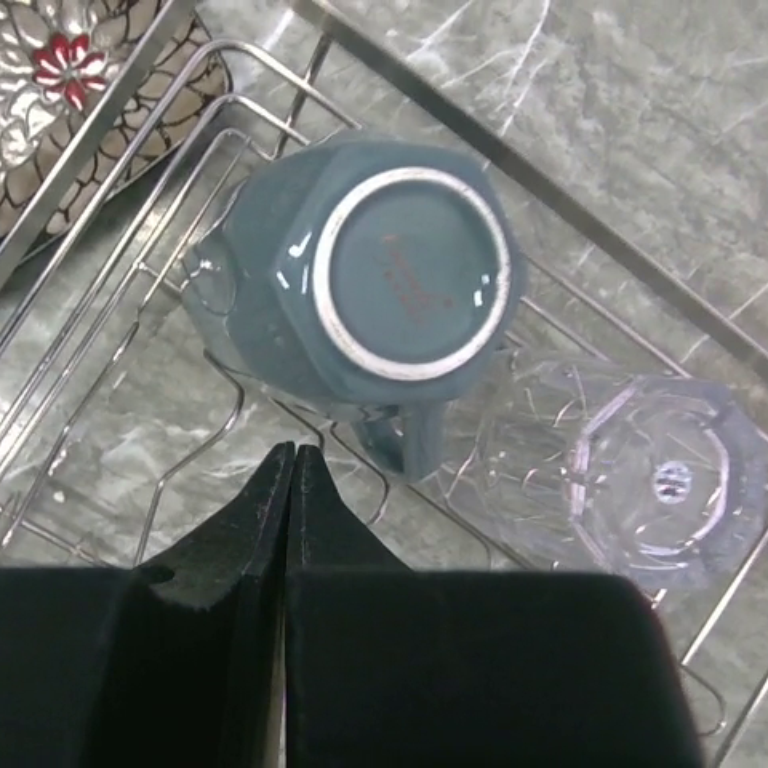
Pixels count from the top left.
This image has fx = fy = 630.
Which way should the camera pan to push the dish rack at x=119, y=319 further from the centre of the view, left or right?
right
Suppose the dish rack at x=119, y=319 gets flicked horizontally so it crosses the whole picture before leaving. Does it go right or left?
right
